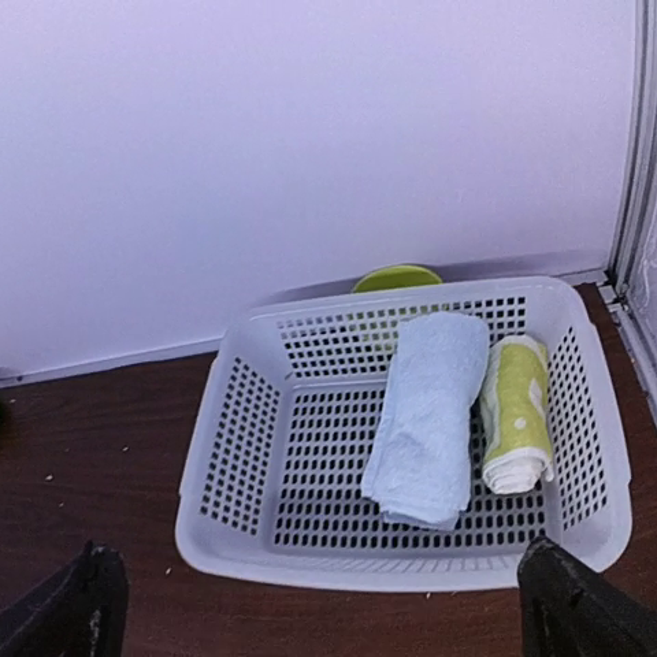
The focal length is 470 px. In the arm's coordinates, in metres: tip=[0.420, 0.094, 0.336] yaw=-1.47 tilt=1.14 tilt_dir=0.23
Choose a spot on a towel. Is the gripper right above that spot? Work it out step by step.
Towel: at (418, 472)
Where the gripper would land: (426, 629)
Offset right in the picture ≈ 0.010 m
Offset up in the picture ≈ 0.123 m
Picture right, in the arm's axes = (cos(yaw), sin(yaw)) = (cos(-1.47), sin(-1.47)) = (0.101, -0.995)
Picture up, in the arm's axes = (-sin(yaw), cos(yaw)) = (0.995, 0.101)
Move = offset right * picture right + offset up * picture up = 0.010 * (0.101, -0.995) + 0.123 * (0.995, 0.101) = (0.123, 0.002) m
Target = tip + move = (0.420, 0.094) + (0.123, 0.002) = (0.543, 0.096) m
Distance to move = sqrt(0.123^2 + 0.002^2) = 0.123 m
Lined up (within 0.02 m)? 0.123 >= 0.02, so no
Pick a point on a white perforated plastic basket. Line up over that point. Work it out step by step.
White perforated plastic basket: at (274, 512)
Where the gripper would land: (426, 629)
Offset right in the picture ≈ -0.137 m
Offset up in the picture ≈ 0.125 m
Picture right, in the arm's axes = (cos(yaw), sin(yaw)) = (cos(-1.47), sin(-1.47)) = (0.101, -0.995)
Picture up, in the arm's axes = (-sin(yaw), cos(yaw)) = (0.995, 0.101)
Move = offset right * picture right + offset up * picture up = -0.137 * (0.101, -0.995) + 0.125 * (0.995, 0.101) = (0.111, 0.149) m
Target = tip + move = (0.420, 0.094) + (0.111, 0.149) = (0.531, 0.243) m
Distance to move = sqrt(0.111^2 + 0.149^2) = 0.186 m
Lined up before moving (within 0.02 m)? 0.186 >= 0.02, so no
